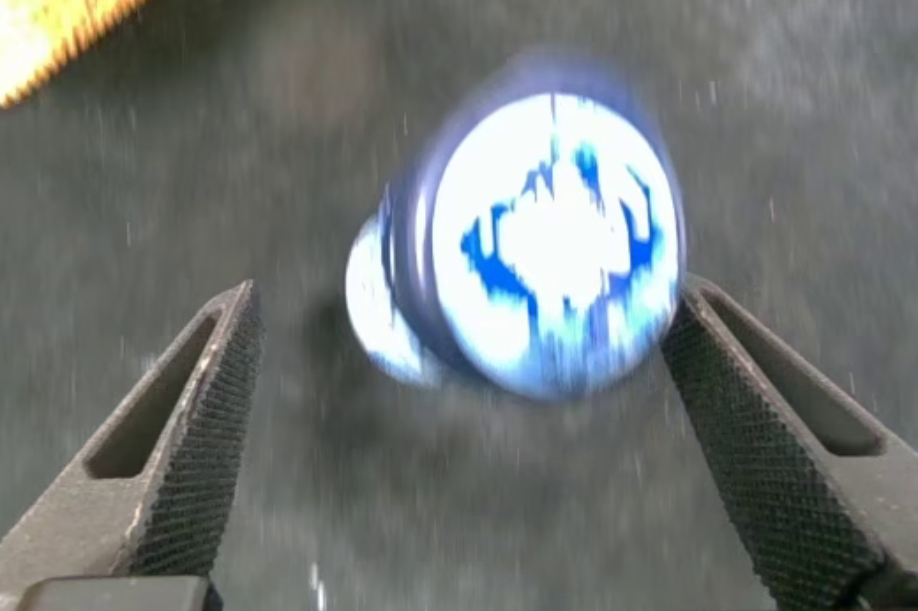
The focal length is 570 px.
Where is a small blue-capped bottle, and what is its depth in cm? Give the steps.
Pixel: (518, 260)
Edges: (422, 152), (646, 354)
Span in the image = √((646 − 422)² + (354 − 152)²) = 302 px
Actual span ≈ 4.6 cm
Depth = focal length × actual span ÷ span in the image = 570 × 4.6 ÷ 302 = 8.7 cm
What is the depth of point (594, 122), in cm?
8.2
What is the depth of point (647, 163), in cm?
8.5
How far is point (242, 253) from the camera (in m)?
0.152
